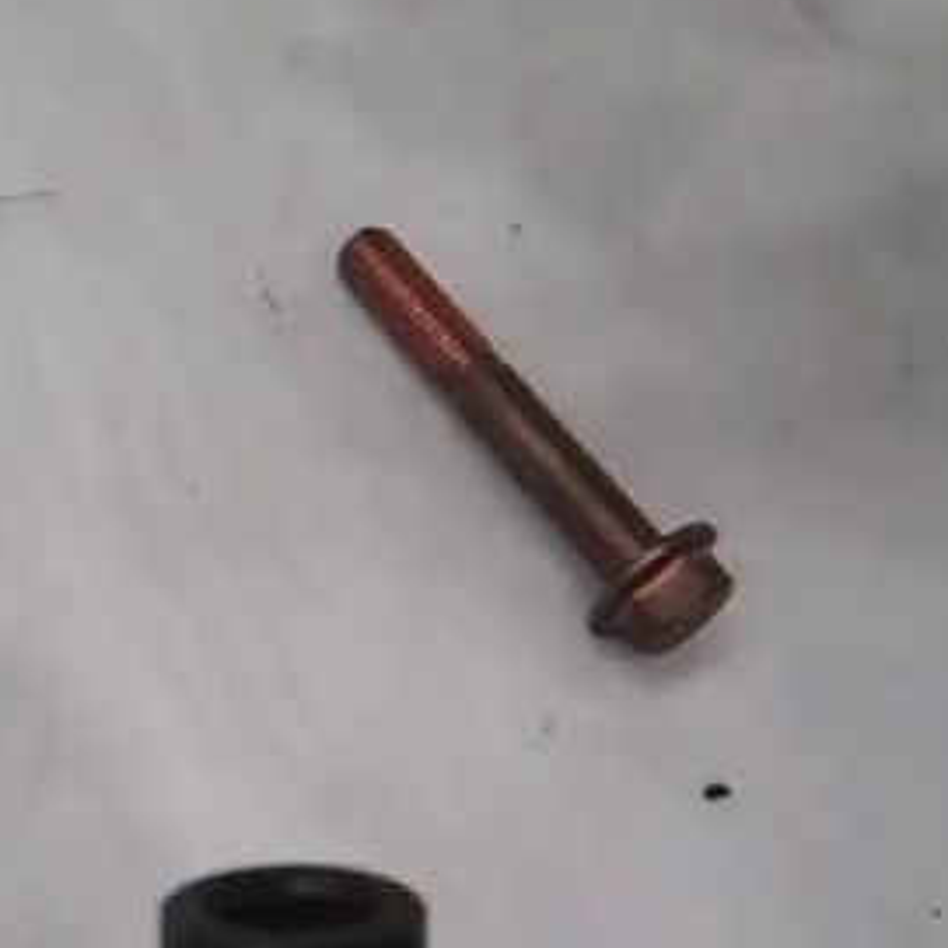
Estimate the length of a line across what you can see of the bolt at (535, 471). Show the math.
True size ≈ 6.4 cm
Edges: (364, 313), (701, 624)
Apparent size = sqrt((701 - 364)^2 + (624 - 313)^2) = 459 px
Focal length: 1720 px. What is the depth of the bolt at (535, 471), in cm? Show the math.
Distance = focal length * true size / apparent size = 1720 * 6.4 / 459 = 24.0 cm
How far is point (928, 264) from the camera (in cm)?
27.1
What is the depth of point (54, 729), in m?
0.201
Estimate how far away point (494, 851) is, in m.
0.207
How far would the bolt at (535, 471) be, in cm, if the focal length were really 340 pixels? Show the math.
Distance = focal length * true size / apparent size = 340 * 6.4 / 459 = 4.7 cm
